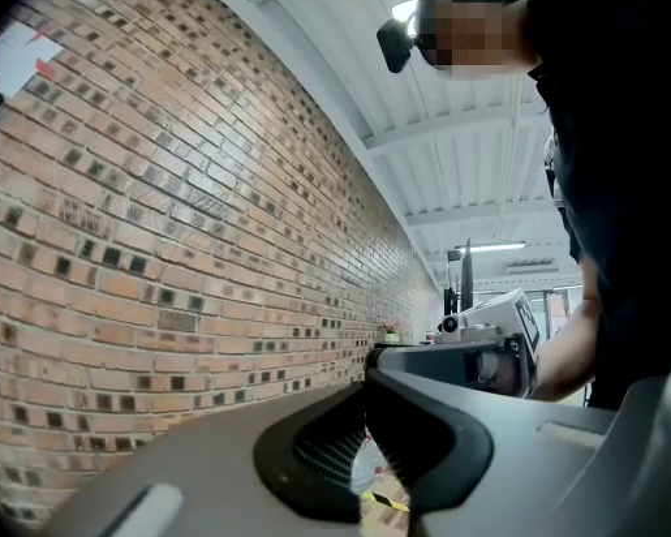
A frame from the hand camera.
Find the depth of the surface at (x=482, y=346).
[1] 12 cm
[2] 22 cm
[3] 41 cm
[1]
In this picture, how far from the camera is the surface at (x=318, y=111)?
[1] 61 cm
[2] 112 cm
[2]
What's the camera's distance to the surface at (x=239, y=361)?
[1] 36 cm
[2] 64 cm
[2]
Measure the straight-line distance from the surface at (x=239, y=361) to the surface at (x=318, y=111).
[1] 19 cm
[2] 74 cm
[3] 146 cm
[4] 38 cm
[3]
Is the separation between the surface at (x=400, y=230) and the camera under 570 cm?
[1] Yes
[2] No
[1]
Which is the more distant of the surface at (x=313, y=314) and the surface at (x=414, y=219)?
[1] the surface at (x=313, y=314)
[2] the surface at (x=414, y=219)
[2]
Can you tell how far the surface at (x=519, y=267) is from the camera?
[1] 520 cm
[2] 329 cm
[2]
